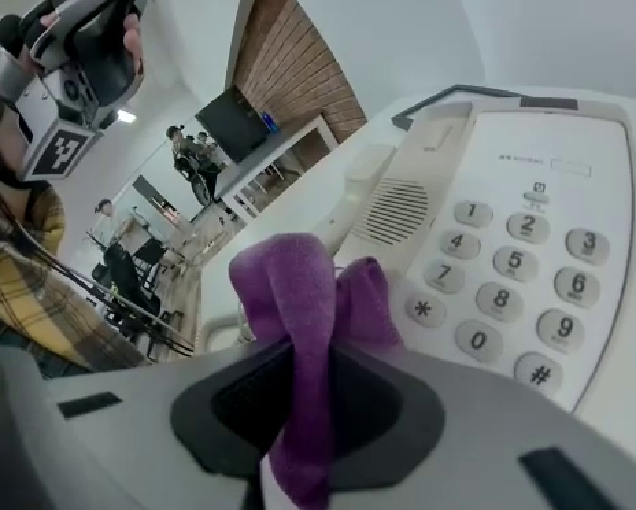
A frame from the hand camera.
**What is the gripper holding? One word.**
Cloth

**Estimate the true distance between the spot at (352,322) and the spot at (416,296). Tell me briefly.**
Around 0.04 m.

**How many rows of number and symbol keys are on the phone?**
Four rows

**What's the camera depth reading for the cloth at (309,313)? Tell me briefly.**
Looks like 0.10 m.

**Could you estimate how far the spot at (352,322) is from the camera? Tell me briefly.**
About 0.11 m from the camera.

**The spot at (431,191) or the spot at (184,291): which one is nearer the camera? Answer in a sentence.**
The spot at (431,191) is closest.

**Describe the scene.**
A gripper holds a purple cloth next to a white push-button telephone on a white surface. At the left, someone in a plaid shirt is holding a device with a black-and-white square marker on it. Behind them is a bright room with people, chairs, a table with a dark screen, and a patch of brick-patterned wall.

